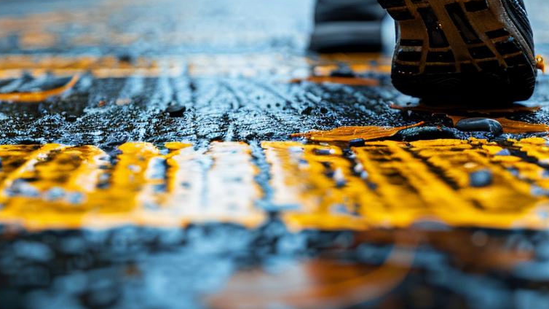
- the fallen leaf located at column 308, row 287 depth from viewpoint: 61.2 centimeters.
